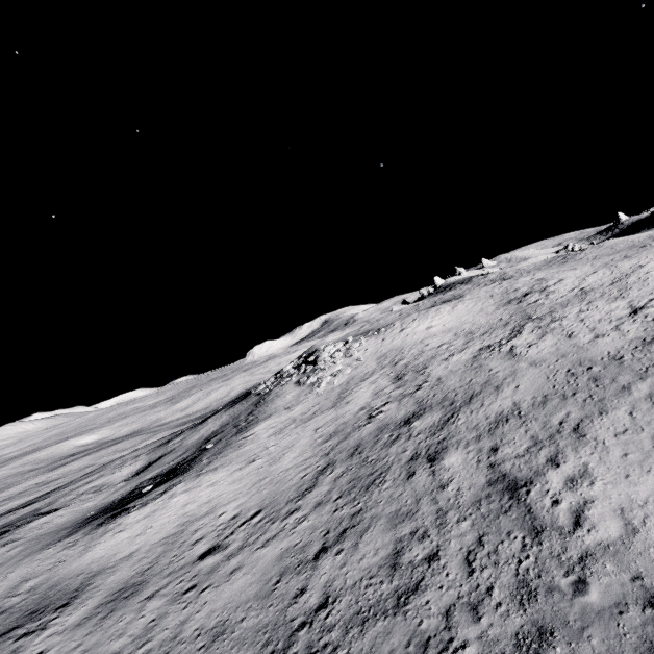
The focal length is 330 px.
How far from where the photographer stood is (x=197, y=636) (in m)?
9.90

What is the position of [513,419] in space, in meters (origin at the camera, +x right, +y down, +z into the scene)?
(8.11, 4.04, 14.46)

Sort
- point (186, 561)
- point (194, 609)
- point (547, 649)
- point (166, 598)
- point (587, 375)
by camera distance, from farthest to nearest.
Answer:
point (587, 375), point (186, 561), point (166, 598), point (194, 609), point (547, 649)

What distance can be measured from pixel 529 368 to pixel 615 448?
25.5 ft

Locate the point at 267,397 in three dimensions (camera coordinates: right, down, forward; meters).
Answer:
(-6.36, 7.60, 35.43)

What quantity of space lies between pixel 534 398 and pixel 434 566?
31.1ft

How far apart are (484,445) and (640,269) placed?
23717mm

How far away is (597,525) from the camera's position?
8.66 meters

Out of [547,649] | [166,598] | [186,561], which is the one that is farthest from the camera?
[186,561]

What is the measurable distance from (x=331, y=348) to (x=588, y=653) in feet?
104

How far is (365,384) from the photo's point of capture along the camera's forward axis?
85.9 feet

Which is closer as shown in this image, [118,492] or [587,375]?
[587,375]

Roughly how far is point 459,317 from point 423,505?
23.7 meters

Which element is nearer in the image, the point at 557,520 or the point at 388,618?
the point at 388,618

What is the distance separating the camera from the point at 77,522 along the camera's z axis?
22.9 m

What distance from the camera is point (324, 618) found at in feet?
29.5

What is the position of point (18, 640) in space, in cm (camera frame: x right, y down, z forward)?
(-1163, 1187, 1248)

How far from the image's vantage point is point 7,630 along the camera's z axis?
43.6 ft

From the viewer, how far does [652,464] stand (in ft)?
31.8

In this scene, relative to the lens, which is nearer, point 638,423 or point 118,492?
point 638,423

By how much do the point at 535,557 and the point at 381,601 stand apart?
13.6ft

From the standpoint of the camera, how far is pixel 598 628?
6.53 m

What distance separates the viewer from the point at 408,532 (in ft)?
35.4
